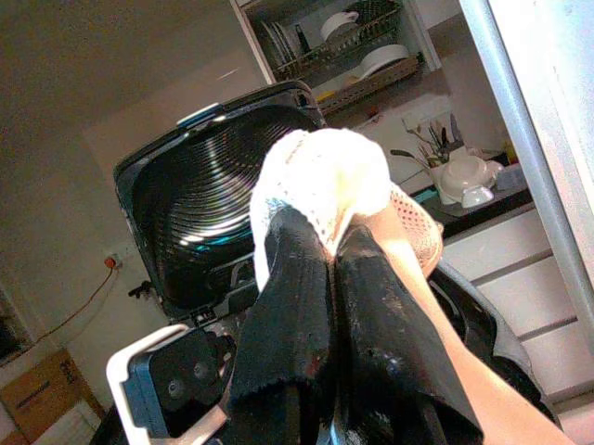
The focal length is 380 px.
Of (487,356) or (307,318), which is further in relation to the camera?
(487,356)

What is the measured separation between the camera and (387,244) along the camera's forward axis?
0.353ft

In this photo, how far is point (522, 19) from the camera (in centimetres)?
28.9

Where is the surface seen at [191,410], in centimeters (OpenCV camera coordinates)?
(-4.7, 8.6, 16.8)

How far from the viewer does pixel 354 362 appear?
0.06 m

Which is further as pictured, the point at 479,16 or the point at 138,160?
the point at 138,160

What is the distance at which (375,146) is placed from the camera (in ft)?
0.36

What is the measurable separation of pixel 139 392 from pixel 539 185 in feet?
1.08

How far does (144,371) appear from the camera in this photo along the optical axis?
6.29 inches

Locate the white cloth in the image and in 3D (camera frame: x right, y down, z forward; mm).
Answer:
(319, 176), at (6, -10, 95)

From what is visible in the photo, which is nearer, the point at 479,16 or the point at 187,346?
the point at 187,346

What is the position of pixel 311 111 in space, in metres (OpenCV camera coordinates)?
(0.033, -0.247, 0.875)

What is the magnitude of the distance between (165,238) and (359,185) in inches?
33.30

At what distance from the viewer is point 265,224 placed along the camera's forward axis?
0.329 feet

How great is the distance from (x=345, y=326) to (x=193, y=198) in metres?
0.83

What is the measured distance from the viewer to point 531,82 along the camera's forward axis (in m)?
0.30

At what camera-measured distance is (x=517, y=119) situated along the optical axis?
1.050ft

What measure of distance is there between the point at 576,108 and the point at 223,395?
1.034 ft
